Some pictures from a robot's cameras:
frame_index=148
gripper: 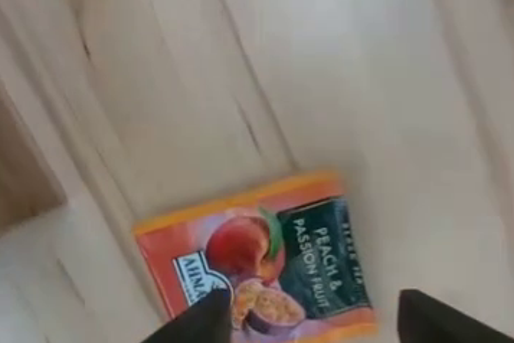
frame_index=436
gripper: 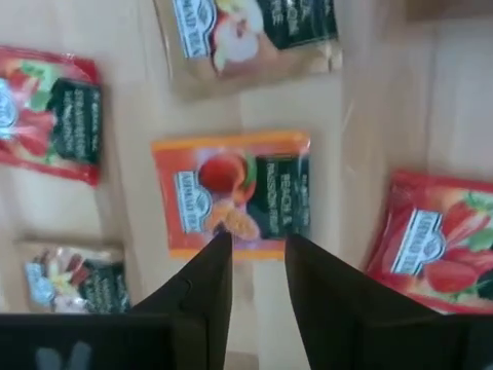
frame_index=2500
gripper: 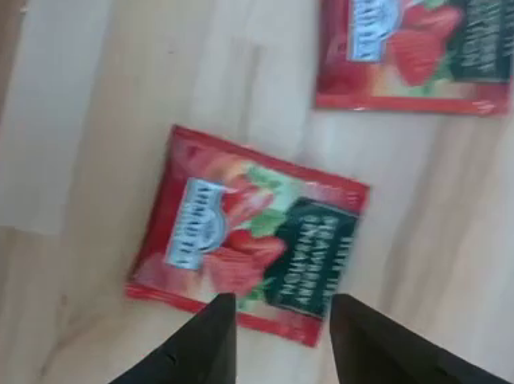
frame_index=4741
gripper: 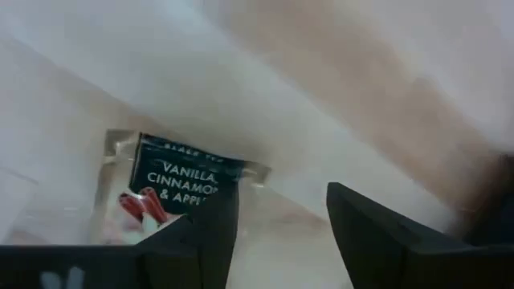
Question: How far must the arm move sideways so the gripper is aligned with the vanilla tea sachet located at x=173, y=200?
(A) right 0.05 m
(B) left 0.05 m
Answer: B

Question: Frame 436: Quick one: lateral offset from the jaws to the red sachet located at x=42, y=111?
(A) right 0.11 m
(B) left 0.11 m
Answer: B

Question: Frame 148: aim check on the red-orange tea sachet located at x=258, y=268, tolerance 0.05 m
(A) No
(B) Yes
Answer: B

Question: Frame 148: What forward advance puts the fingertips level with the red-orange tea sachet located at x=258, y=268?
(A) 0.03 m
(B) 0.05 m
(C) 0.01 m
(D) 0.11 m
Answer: B

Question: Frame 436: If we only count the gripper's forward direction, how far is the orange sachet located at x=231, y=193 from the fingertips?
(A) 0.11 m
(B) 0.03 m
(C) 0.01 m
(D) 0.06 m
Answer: D

